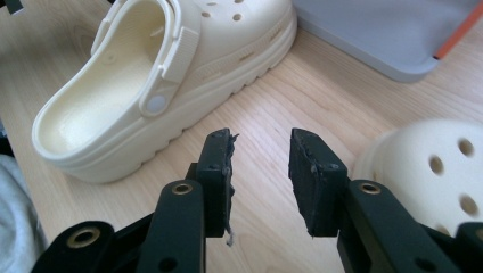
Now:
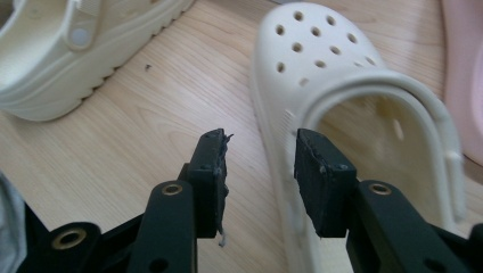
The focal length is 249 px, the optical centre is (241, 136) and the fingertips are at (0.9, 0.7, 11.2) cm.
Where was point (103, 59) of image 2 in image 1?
[173, 123]
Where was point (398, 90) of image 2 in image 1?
out of view
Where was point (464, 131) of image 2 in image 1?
out of view
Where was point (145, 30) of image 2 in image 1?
[225, 90]
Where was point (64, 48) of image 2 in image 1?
[137, 115]
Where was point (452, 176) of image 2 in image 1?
out of view
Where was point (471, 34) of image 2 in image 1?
out of view
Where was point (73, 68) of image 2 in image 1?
[141, 134]
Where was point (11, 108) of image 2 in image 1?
[76, 172]
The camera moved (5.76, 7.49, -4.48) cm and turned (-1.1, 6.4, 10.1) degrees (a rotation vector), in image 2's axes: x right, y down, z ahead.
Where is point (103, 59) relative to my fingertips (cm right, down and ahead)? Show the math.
Same point in image 1: (173, 123)
Lens distortion: small
Corrected for the turn = (173, 123) rotated by (1.1, -6.4, -10.1) degrees = (140, 133)
Shift in y = 133 - 59 = 74 px
Pixels from centre = 133 - 136 = -3 px
Depth = (focal length * move down - pixels from centre * move ahead) / shift = (249 * 7.49 - (-3) * (-4.48)) / 74 = (1865.01 - 13.44) / 74 = 1851.57 / 74 = 25.0 cm
Right of the camera: about -14.0 cm
Down from the camera: about -7.8 cm
From the fingertips = (right, down, depth) - fingertips = (-14.0, -7.8, 25.0) - (0.9, 0.7, 11.2) = (-14.9, -8.5, 13.8) cm
Between the fingers? no
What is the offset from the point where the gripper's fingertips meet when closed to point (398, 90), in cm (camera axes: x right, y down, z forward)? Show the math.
Same point in image 1: out of view, so can't triangulate
Estimated depth: about 12.8 cm
Right of the camera = (x - centre x) * depth / focal length = (398 - 241) * 12.8 / 249 = 8.1 cm
Down from the camera = (y - centre y) * depth / focal length = (90 - 136) * 12.8 / 249 = -2.4 cm
From the fingertips = (right, down, depth) - fingertips = (8.1, -2.4, 12.8) - (0.9, 0.7, 11.2) = (7.2, -3.1, 1.6) cm
Between the fingers? no
